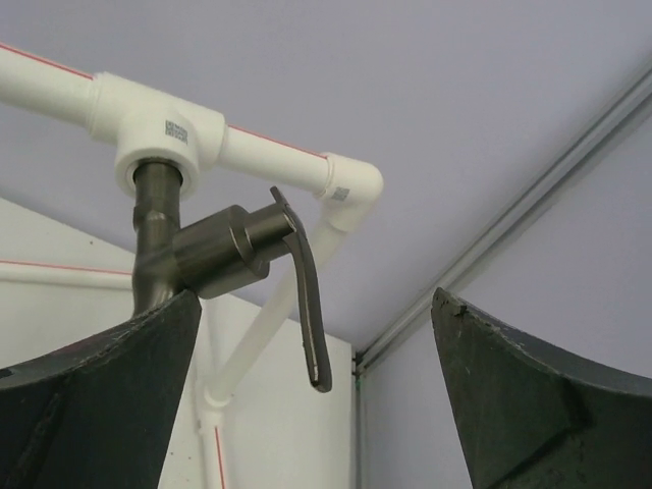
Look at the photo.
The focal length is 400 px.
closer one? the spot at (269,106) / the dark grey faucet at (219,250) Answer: The dark grey faucet at (219,250) is in front.
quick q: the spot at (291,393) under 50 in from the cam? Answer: yes
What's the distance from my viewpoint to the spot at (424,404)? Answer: It's about 577 mm away.
